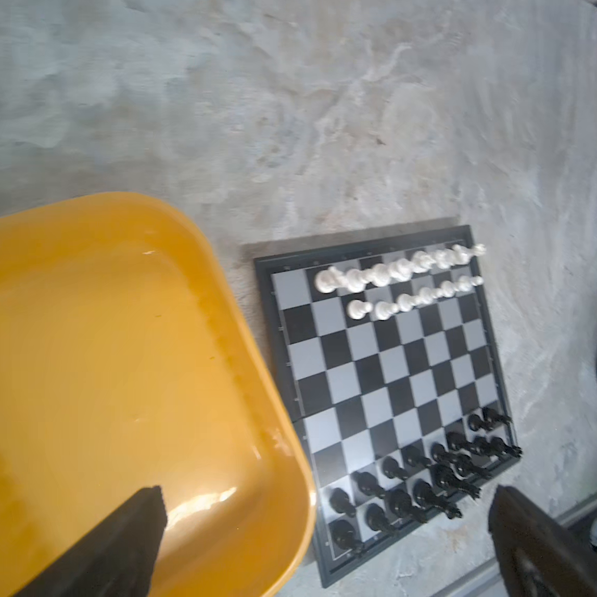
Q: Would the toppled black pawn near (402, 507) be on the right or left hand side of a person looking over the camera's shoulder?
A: right
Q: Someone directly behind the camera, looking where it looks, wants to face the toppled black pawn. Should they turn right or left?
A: right
